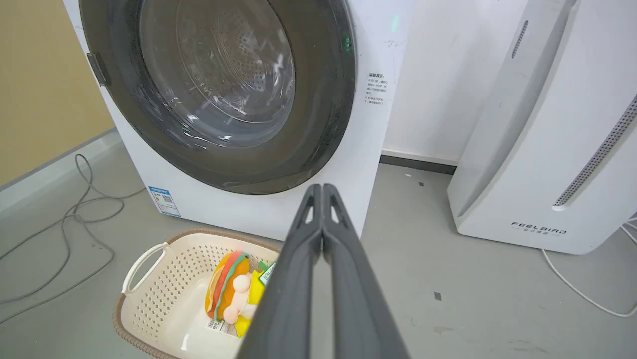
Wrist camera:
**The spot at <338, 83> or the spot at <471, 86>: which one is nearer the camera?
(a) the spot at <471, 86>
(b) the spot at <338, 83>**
b

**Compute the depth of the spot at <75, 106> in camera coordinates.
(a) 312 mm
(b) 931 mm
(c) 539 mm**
b

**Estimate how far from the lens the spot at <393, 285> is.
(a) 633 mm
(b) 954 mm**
a

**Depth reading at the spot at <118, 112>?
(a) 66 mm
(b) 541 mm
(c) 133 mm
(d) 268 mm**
b

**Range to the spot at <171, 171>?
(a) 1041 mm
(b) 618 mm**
b

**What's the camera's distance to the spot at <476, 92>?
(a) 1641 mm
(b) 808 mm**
b

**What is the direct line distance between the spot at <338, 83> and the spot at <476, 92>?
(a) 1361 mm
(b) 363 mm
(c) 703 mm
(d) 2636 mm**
c

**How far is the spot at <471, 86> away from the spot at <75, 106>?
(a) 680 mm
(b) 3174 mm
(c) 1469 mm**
c

